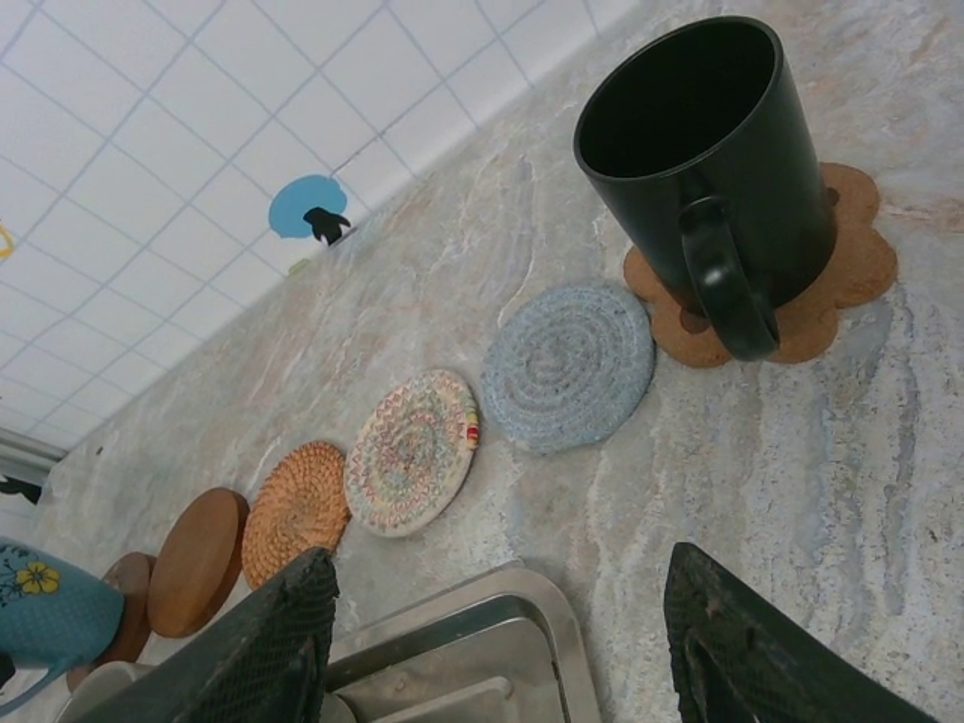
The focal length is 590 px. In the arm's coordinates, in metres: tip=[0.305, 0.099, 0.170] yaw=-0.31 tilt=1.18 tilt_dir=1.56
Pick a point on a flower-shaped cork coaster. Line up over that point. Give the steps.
Flower-shaped cork coaster: pixel (859, 274)
Spot straight below the gripper: (777, 685)
Error right in the picture ~ 0.074 m
Error up in the picture ~ 0.145 m
Picture right, in the arm's axes = (cos(yaw), sin(yaw)) = (cos(-0.31), sin(-0.31)) = (0.952, -0.305)
Picture up, in the arm's axes = (-sin(yaw), cos(yaw)) = (0.305, 0.952)
Move = error right * picture right + error up * picture up = 0.074 * (0.952, -0.305) + 0.145 * (0.305, 0.952) = (0.115, 0.115) m
New position = tip + move = (0.305, 0.099) + (0.115, 0.115) = (0.420, 0.214) m
Length of the move = sqrt(0.115**2 + 0.115**2) = 0.163 m
Already lined up (within 0.02 m)? 0.163 >= 0.02, so no
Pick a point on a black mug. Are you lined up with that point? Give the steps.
Black mug: pixel (750, 225)
Spot straight below the gripper: (777, 685)
Error right in the picture ~ 0.046 m (as if seen from straight overhead; perspective puts the point's pixel left of the landing spot)
Error up in the picture ~ 0.141 m
Picture right, in the arm's axes = (cos(yaw), sin(yaw)) = (cos(-0.31), sin(-0.31)) = (0.952, -0.305)
Picture up, in the arm's axes = (-sin(yaw), cos(yaw)) = (0.305, 0.952)
Move = error right * picture right + error up * picture up = 0.046 * (0.952, -0.305) + 0.141 * (0.305, 0.952) = (0.087, 0.120) m
New position = tip + move = (0.305, 0.099) + (0.087, 0.120) = (0.392, 0.219) m
Length of the move = sqrt(0.087**2 + 0.120**2) = 0.148 m
Lined up (within 0.02 m)? 0.148 >= 0.02, so no
